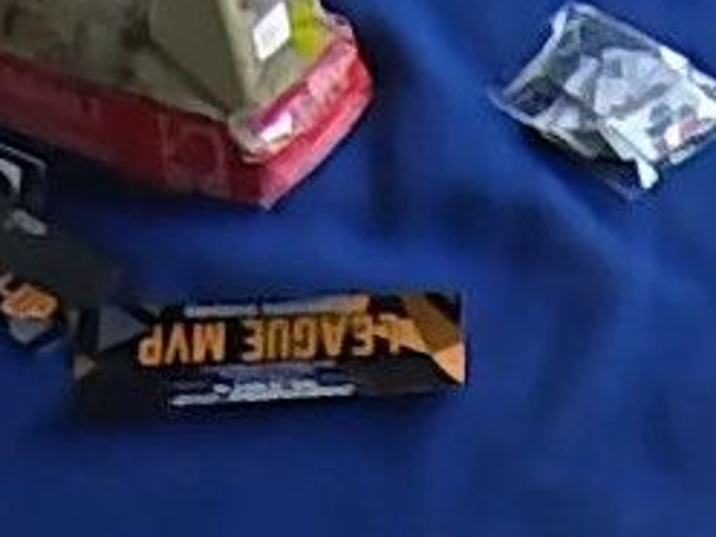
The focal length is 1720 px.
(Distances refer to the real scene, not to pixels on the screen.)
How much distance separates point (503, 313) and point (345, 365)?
5.3 centimetres

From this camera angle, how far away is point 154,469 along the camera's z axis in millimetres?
532

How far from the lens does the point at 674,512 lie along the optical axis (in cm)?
49.9

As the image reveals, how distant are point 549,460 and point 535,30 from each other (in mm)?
183

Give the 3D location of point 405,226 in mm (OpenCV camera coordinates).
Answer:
(16, -14, 574)

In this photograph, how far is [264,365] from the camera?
55.0cm

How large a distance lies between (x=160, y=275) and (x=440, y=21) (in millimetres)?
153

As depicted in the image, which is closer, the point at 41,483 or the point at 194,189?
the point at 41,483

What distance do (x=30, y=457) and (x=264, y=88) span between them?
0.468 feet

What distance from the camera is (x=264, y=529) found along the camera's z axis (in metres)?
0.514

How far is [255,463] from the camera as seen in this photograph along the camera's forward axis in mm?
530

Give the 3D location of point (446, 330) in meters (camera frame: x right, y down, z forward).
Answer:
(0.028, 0.020, 0.547)

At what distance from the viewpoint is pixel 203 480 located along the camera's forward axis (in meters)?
0.528

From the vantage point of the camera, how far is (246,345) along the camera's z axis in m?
0.556

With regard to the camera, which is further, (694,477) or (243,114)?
(243,114)

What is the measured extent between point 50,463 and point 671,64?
0.832 feet

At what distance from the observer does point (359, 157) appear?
600 mm

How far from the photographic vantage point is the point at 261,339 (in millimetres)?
557

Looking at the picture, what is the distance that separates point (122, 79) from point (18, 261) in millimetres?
70

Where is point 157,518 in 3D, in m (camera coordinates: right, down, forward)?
(-0.060, 0.074, 0.519)
